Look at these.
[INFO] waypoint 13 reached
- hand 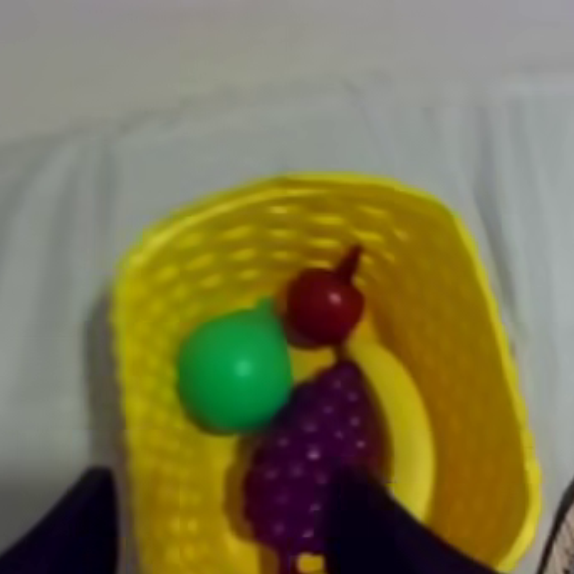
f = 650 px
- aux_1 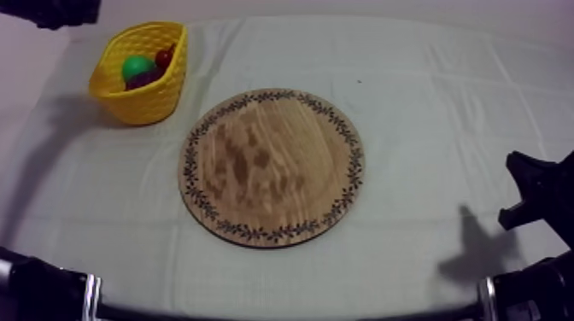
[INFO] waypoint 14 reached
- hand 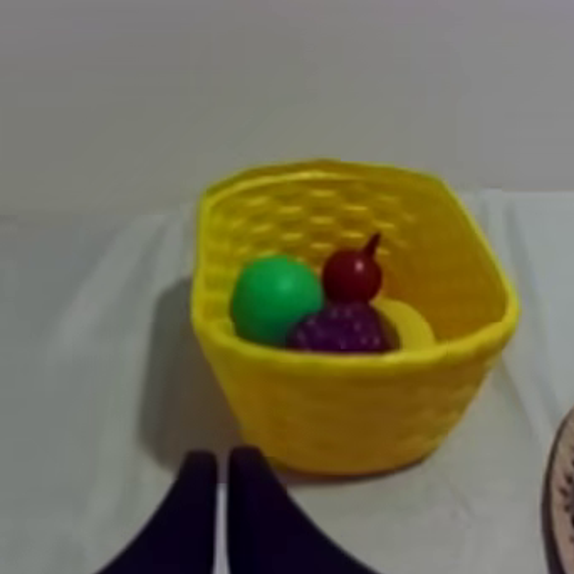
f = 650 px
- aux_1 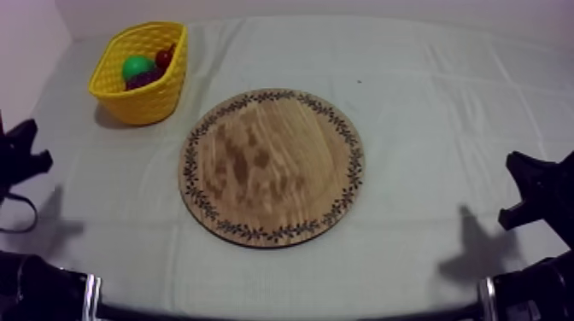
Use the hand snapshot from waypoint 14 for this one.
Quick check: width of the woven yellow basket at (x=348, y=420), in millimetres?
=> ~175 millimeters.
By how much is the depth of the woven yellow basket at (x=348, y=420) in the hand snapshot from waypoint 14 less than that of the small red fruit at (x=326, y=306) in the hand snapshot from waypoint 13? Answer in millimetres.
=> 57 millimeters.
